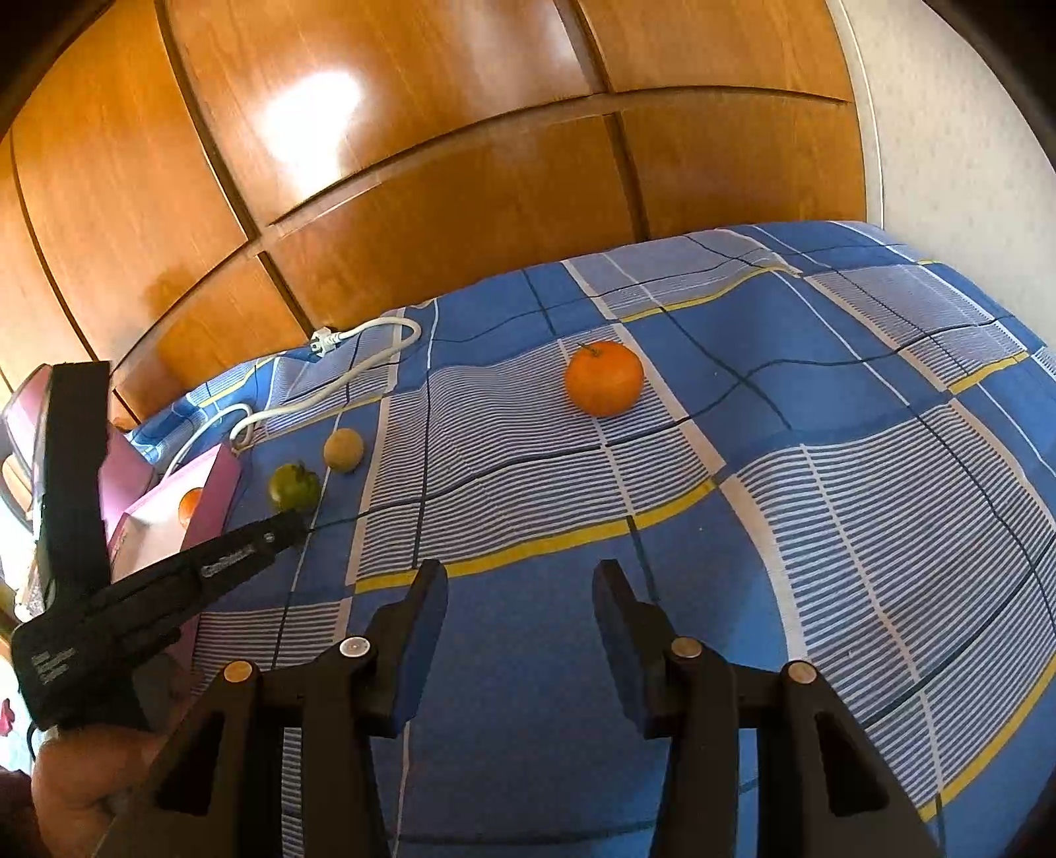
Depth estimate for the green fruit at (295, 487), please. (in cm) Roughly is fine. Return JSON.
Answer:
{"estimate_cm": 20}
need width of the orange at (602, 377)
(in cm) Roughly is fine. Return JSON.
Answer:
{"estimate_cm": 4}
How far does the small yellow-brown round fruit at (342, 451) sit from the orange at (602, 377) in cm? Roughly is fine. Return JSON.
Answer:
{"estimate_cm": 16}
